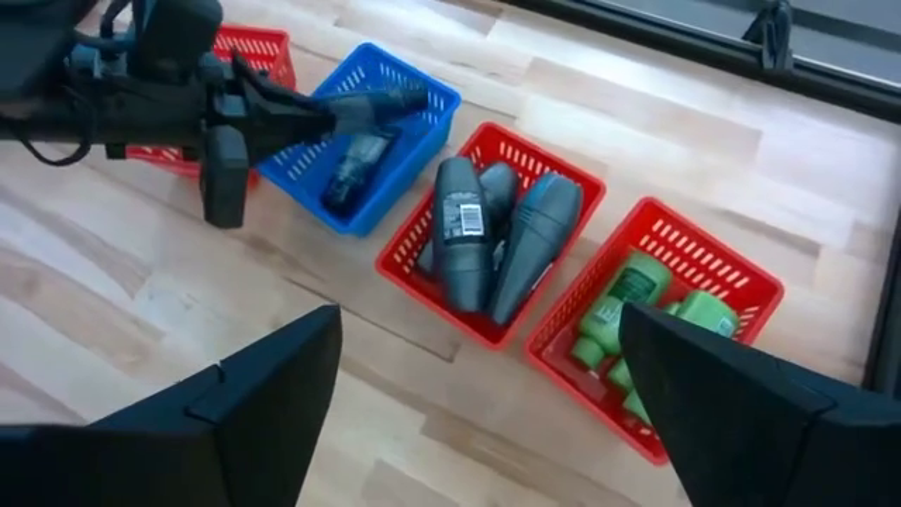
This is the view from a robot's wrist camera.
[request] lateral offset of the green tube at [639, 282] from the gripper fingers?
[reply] 13.5 cm right
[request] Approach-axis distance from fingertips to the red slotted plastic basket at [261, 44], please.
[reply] 37.7 cm
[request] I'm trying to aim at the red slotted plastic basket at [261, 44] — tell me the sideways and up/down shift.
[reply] 18.8 cm left; 8.8 cm up
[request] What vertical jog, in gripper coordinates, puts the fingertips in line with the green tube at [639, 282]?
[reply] 8.8 cm down
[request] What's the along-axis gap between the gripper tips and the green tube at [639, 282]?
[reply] 22.1 cm
